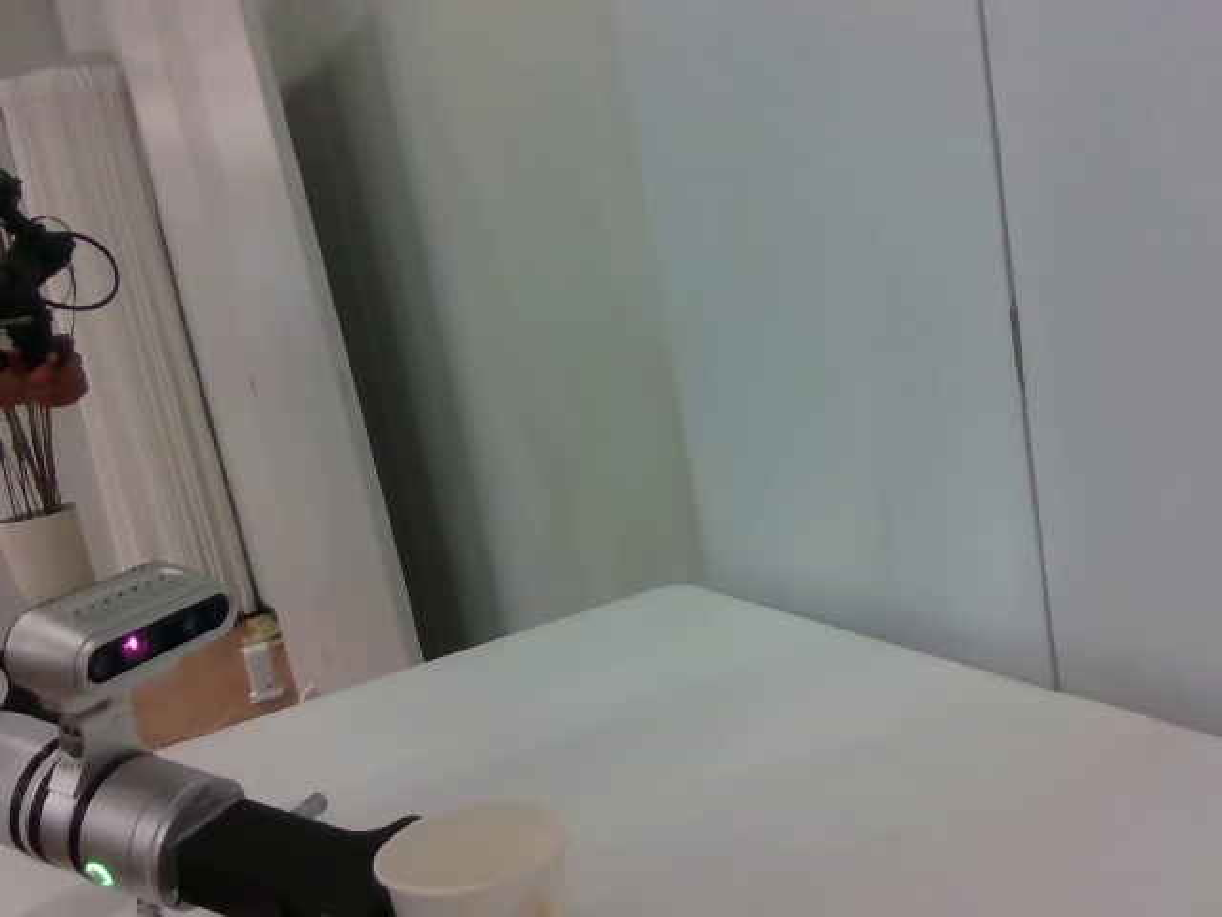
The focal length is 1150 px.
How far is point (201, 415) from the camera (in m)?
3.962
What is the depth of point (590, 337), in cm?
148.0
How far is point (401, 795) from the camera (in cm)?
70.7
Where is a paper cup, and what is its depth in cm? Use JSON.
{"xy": [478, 860], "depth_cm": 45.5}
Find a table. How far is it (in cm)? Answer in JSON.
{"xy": [764, 707], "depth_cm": 75.0}
